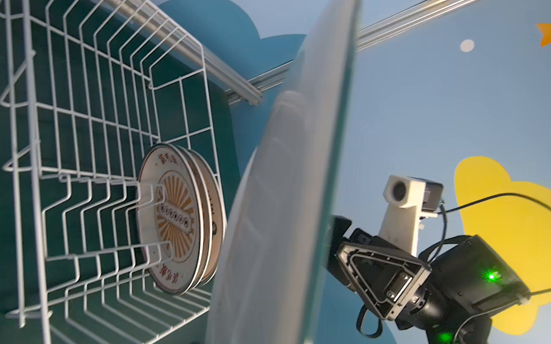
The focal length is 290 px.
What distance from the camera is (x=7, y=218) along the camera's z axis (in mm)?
259

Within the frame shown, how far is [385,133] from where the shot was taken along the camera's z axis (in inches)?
32.18

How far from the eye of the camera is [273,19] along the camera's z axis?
2.158 feet

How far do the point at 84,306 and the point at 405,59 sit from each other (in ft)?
2.781

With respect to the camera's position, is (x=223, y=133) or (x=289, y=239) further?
(x=223, y=133)

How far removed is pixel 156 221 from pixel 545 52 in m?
0.847

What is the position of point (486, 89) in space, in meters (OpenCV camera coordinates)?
(0.450, -0.169, 0.767)

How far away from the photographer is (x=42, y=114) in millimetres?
315

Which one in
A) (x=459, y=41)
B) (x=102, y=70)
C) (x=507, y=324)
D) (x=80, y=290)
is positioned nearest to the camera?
(x=80, y=290)

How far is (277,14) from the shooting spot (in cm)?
64.5

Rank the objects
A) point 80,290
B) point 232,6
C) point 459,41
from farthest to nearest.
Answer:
point 459,41, point 232,6, point 80,290

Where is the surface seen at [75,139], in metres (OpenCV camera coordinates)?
(-0.271, -0.041, 0.350)

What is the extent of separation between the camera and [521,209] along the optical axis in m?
0.739

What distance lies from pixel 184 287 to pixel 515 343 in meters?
0.720

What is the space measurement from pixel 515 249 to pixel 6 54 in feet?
3.186

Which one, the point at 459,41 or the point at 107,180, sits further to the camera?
the point at 459,41

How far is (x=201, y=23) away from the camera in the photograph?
0.597 meters

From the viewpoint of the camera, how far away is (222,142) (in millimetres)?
802

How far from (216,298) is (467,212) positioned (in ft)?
2.627

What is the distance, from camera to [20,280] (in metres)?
0.257

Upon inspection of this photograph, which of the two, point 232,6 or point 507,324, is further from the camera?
point 507,324

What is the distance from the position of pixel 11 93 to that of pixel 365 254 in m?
0.420

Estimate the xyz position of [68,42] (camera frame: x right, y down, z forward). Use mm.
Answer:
(-296, -174, 370)
